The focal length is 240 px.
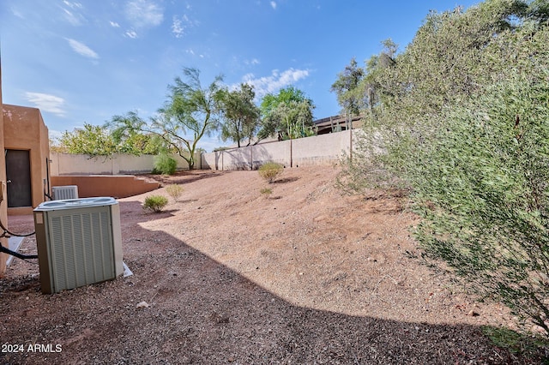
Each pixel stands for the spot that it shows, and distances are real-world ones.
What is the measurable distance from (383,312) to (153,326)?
80.7 inches

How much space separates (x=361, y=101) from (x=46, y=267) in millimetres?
19144

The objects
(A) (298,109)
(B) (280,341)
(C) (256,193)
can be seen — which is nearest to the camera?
(B) (280,341)

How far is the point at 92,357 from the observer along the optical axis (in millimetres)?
1664

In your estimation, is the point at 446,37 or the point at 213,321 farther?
the point at 446,37

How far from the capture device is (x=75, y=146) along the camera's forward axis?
17062 mm

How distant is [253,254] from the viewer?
3.66 m

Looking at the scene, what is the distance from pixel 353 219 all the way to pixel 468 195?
3082 millimetres

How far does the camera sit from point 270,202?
7.15 meters

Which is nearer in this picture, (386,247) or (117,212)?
(117,212)

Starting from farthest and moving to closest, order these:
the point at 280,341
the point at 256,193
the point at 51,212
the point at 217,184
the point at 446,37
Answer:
the point at 217,184, the point at 256,193, the point at 446,37, the point at 51,212, the point at 280,341

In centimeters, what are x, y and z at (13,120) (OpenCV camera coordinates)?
(-770, -183, 694)

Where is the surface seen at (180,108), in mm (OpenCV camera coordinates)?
(-6762, -5342, 16953)

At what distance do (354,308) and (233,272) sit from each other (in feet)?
5.16

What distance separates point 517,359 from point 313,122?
23116 millimetres

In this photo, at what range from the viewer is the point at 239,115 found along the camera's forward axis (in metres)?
18.7

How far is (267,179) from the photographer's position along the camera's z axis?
32.6ft

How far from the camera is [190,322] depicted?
211 cm

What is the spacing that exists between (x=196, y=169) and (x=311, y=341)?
19245 mm

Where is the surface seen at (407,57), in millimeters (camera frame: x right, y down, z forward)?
(3277, -3066, 5785)

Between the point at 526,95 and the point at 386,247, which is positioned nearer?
the point at 526,95

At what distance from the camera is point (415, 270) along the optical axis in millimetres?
2803

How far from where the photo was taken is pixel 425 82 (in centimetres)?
453
